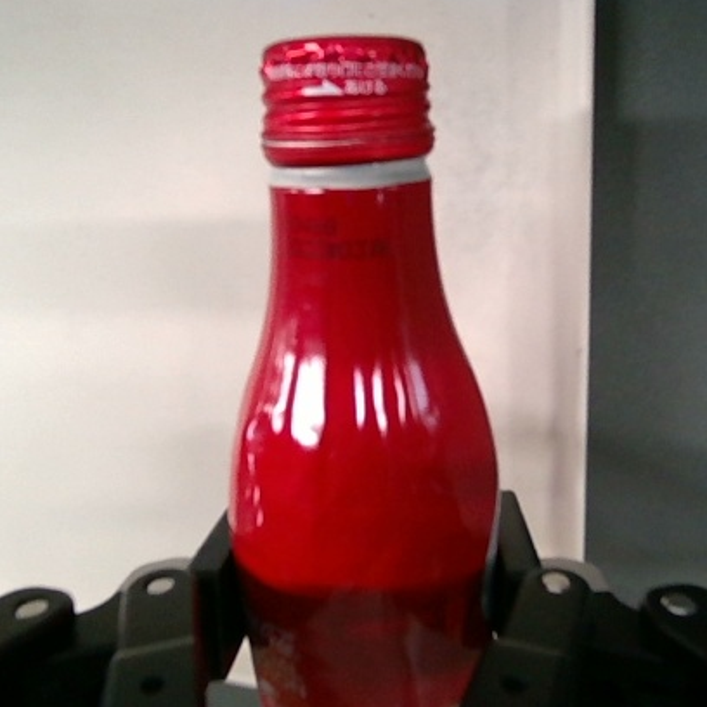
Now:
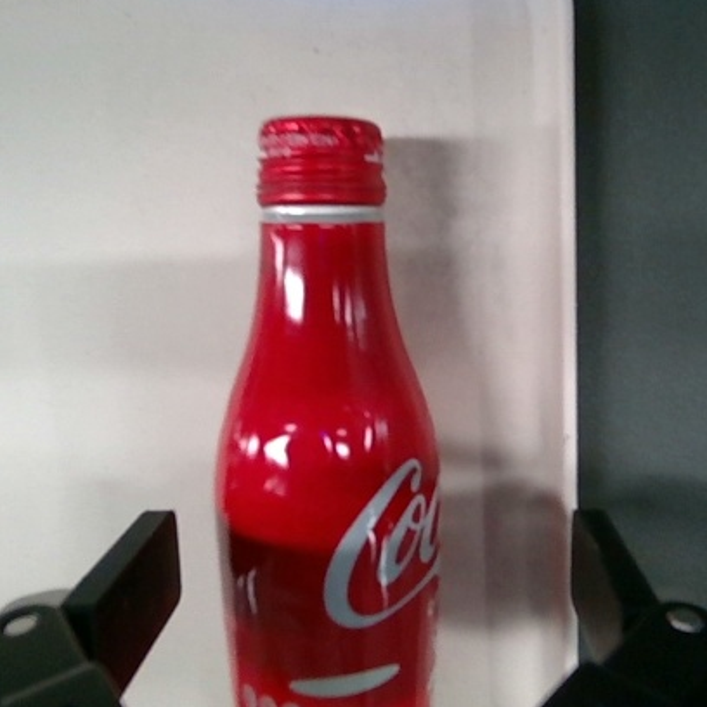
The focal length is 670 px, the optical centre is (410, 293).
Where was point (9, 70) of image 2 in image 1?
[101, 31]
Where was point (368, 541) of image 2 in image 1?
moved
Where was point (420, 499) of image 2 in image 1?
moved
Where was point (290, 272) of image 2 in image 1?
moved
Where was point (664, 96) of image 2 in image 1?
[679, 56]
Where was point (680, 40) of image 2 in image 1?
[695, 6]
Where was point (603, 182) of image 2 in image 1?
[622, 134]
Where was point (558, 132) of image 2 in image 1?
[583, 89]
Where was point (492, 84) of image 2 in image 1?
[525, 45]
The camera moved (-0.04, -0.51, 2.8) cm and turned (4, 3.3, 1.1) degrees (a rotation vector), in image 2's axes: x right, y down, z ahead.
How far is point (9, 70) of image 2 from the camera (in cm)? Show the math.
Same point in image 1: (101, 31)
Lens distortion: small
With the camera's turn undone = (101, 31) rotated by (-4, -3.3, -1.1) degrees = (57, 83)
Parallax in x = 57 − 9 = 48 px
Pixels from centre = 57 − 410 = -353 px
Depth = (focal length × move right − pixels from centre × move ahead) ÷ parallax = (670 × (-0.04) − (-353) × 2.8) ÷ 48 = (-26.8 − (-988.4)) ÷ 48 = 961.6 ÷ 48 = 20.0 cm
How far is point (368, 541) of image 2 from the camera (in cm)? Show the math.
Same point in image 1: it moved, so can't triangulate
Estimated depth ≈ 14.0 cm
